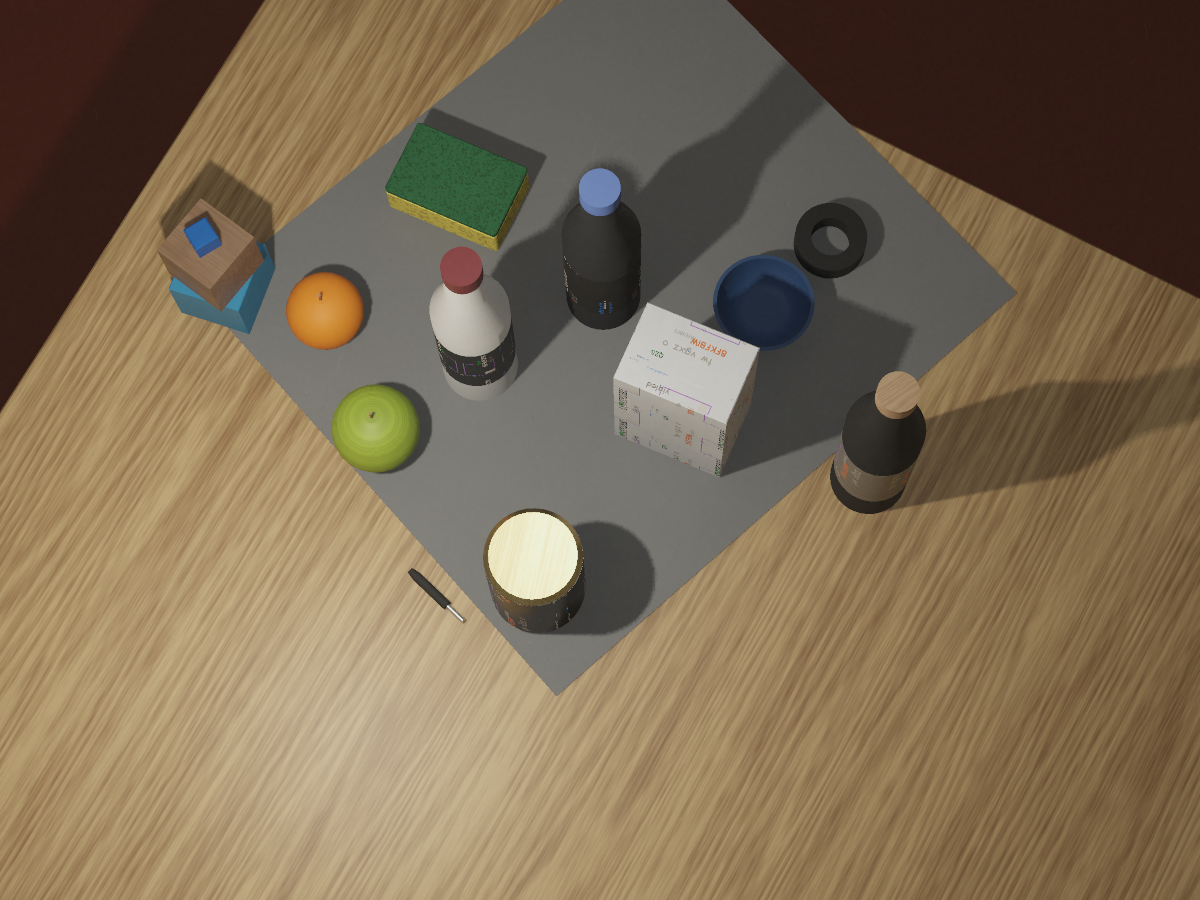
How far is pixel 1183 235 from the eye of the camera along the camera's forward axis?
2.985 m

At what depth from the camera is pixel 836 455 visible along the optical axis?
73.79 inches

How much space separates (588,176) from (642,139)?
0.873ft

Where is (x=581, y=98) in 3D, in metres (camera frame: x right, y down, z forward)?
(-0.015, -0.290, 2.025)

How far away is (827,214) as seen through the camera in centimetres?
197.4

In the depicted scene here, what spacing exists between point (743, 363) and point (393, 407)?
11.08 inches

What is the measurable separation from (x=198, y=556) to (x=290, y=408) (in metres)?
0.139

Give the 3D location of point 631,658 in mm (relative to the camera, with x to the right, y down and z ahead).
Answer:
(24, 161, 1899)

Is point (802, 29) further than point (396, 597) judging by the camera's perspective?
Yes

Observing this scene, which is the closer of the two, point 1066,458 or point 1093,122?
point 1066,458

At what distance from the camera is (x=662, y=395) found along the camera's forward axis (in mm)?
1796

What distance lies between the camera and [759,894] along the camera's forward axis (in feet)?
6.068

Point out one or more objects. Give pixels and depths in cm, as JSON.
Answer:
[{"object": "can", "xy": [535, 570], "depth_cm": 180.5}, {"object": "block", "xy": [202, 237], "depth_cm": 185.5}]

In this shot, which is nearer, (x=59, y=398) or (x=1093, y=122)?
(x=59, y=398)

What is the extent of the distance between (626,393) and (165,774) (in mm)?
460

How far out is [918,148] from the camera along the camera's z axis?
9.908 feet

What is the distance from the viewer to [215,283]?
1.867m

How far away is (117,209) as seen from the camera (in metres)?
3.011
